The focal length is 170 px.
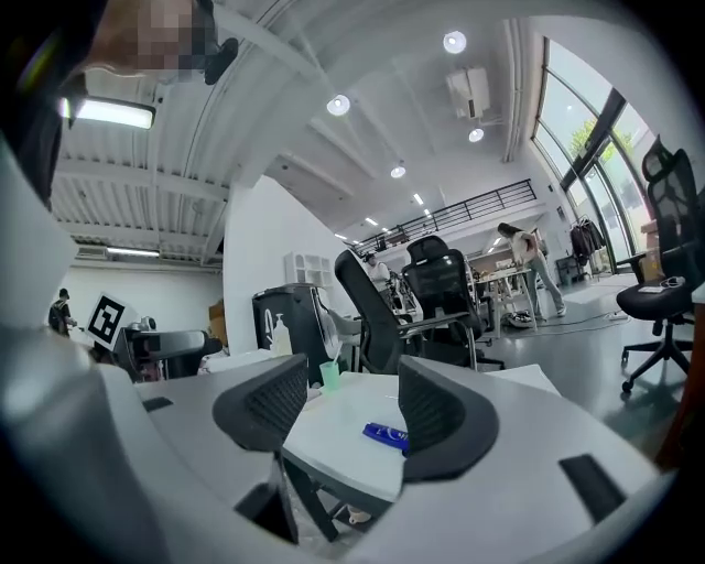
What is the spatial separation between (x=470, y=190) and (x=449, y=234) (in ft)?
5.82

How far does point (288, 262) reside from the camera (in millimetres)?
2920

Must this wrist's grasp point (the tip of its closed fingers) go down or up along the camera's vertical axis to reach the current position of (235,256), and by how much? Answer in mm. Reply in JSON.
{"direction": "up", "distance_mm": 261}

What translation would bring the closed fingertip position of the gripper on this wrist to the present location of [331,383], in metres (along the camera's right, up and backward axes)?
(-0.070, -0.317, -0.407)

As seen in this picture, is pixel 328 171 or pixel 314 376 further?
pixel 328 171

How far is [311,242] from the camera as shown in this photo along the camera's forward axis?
356.2 centimetres

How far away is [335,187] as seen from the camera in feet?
21.09

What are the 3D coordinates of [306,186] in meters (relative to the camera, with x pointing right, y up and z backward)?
(-1.892, 3.654, -6.170)

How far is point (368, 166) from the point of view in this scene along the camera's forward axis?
5629 mm

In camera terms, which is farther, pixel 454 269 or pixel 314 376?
pixel 314 376

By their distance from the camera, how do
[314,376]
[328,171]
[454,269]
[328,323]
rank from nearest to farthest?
1. [454,269]
2. [314,376]
3. [328,323]
4. [328,171]

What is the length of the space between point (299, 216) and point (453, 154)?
5.61 meters

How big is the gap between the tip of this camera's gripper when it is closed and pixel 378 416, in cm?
38.3

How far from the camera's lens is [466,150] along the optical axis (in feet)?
13.94

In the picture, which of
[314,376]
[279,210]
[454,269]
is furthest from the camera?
[279,210]

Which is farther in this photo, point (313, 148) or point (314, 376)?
point (313, 148)

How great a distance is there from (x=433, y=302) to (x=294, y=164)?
20.830 feet

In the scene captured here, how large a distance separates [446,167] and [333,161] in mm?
4102

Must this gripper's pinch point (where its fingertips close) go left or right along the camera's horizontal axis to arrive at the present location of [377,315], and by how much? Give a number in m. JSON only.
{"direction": "right", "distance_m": 0.109}

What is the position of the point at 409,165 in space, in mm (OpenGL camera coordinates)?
(2076, 4128, -5374)

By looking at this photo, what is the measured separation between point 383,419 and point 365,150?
21.935 feet

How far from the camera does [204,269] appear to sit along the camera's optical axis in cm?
341.8

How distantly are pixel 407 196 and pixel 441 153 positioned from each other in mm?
2034

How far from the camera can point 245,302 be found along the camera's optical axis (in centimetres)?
148.1

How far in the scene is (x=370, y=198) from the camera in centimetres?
659.4

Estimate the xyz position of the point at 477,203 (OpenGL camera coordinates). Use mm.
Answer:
(4183, 2476, -4594)

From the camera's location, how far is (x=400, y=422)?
1.003 ft
